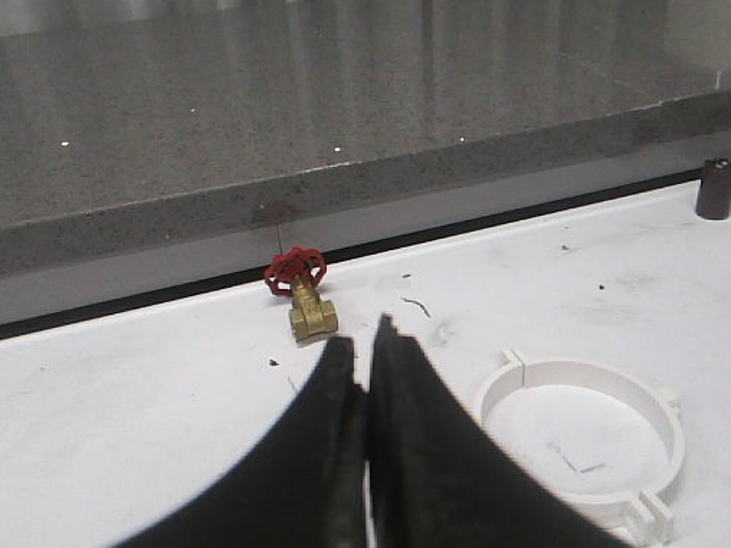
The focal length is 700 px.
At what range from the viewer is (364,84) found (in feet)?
2.479

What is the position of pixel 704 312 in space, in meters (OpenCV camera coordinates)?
(0.260, 0.029, 0.545)

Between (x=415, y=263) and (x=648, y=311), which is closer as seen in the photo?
(x=648, y=311)

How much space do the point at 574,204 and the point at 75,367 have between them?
18.69 inches

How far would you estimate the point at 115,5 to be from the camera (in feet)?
3.440

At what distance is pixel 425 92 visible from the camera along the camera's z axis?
72.3cm

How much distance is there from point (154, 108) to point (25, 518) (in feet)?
1.425

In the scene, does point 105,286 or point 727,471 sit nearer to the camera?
point 727,471

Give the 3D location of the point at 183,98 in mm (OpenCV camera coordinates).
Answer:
(-195, -188, 750)

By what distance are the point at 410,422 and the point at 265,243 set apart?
1.756 ft

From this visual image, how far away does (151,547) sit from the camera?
0.209 feet

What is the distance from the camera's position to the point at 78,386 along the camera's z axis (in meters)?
0.525

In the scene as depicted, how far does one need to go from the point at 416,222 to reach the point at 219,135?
20.2 cm

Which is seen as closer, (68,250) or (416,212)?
(68,250)

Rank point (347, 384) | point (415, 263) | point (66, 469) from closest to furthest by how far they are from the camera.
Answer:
point (347, 384) → point (66, 469) → point (415, 263)

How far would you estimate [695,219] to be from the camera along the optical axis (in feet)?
2.166

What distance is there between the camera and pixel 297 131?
0.655 m

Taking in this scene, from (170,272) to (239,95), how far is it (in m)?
0.241

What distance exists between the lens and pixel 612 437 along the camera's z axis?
1.478 feet

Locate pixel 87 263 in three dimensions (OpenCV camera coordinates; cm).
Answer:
(-22.4, -0.9, 57.5)

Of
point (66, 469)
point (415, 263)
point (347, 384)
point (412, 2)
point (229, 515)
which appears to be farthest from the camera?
point (412, 2)

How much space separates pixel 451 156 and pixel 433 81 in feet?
0.562

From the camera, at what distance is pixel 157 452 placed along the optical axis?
467 mm
